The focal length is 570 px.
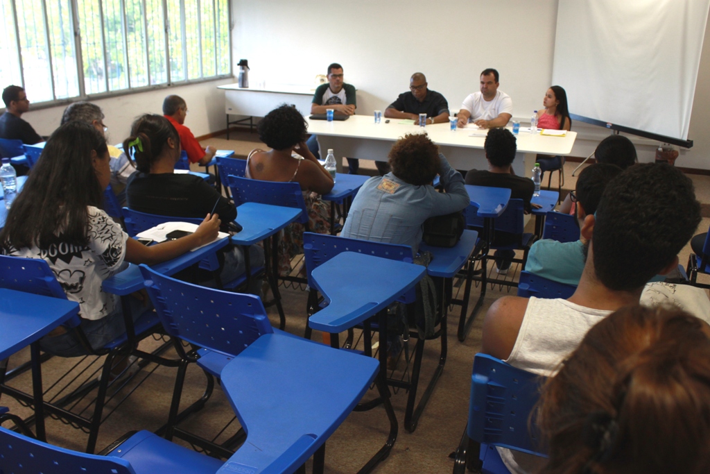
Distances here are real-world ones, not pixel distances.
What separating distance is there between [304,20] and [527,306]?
7882mm

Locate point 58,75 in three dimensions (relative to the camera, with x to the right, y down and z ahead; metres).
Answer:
(-3.17, -1.72, 6.07)

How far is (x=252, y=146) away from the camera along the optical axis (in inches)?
314

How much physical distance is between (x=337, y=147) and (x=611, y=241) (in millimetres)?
4392

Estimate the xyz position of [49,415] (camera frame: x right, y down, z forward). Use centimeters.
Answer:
(-118, 69, 220)

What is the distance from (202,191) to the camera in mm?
2465

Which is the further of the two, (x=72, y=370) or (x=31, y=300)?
(x=72, y=370)

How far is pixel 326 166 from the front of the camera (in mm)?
3971

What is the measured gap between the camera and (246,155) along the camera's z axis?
7.33m

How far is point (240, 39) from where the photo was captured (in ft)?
29.0

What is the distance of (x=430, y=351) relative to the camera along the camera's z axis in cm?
282

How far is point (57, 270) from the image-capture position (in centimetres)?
192

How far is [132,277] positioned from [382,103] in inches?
262

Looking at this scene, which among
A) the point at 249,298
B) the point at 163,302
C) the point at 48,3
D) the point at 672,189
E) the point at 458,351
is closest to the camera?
the point at 672,189

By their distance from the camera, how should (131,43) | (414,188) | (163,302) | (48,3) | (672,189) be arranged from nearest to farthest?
(672,189), (163,302), (414,188), (48,3), (131,43)

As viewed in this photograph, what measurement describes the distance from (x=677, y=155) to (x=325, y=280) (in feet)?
19.5

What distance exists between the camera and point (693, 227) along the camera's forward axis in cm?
124

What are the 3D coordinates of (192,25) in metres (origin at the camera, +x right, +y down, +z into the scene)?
(-2.29, -2.98, 7.99)

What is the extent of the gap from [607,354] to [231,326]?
1.14 metres

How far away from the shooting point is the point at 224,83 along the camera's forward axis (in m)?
8.80

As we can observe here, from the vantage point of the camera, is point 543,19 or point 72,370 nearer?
point 72,370

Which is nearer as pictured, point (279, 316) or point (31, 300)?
point (31, 300)

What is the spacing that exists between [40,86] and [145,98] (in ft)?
5.01
